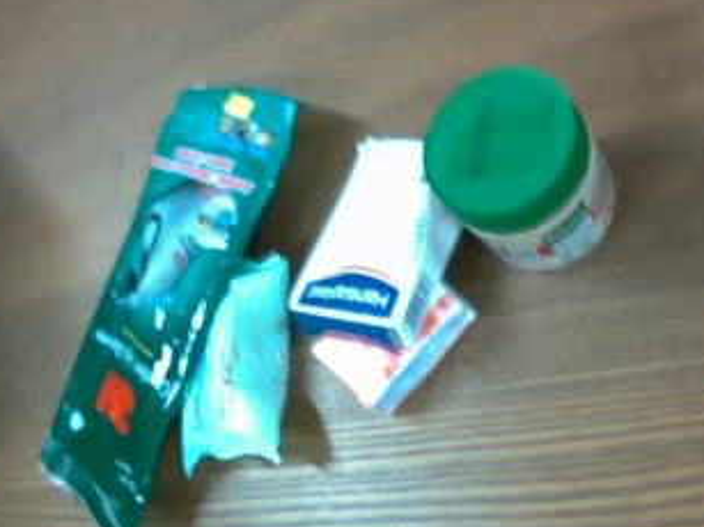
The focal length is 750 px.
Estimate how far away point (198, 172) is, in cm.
46.8
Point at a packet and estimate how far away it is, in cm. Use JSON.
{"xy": [221, 156], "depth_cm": 45.8}
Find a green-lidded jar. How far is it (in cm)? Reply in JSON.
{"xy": [521, 179], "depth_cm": 29.8}
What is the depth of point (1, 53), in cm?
68.2
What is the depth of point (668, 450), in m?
0.33
